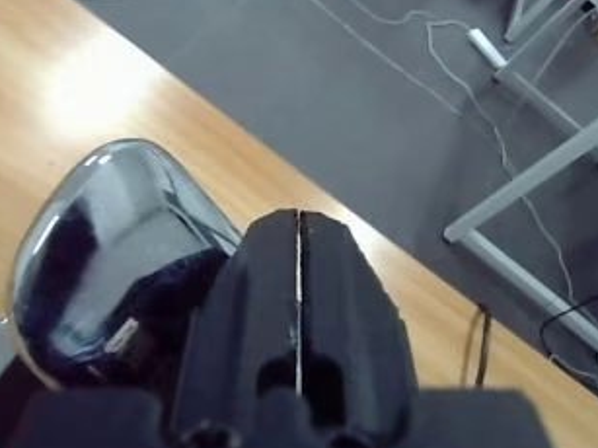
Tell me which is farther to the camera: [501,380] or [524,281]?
[524,281]

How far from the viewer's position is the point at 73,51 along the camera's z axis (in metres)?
0.480

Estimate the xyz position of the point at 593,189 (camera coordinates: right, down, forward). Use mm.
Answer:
(1369, -156, 2757)

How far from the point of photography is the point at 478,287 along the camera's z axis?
1.875m

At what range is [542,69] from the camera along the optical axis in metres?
3.138

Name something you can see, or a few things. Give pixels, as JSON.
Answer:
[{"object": "shiny lever", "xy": [110, 258]}]

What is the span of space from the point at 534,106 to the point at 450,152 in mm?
915

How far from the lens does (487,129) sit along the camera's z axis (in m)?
2.510

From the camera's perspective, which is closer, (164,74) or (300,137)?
(164,74)

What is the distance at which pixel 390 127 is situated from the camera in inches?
83.47

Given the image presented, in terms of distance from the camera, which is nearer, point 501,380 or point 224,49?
point 501,380

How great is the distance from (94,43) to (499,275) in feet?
5.670

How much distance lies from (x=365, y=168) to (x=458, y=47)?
1228 mm

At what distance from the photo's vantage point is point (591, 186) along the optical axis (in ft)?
9.093

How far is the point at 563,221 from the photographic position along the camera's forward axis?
8.028ft

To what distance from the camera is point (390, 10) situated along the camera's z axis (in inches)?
103.72

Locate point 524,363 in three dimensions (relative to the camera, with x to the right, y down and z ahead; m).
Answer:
(0.219, 0.135, 0.562)

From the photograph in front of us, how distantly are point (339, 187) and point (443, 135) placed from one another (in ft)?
2.316
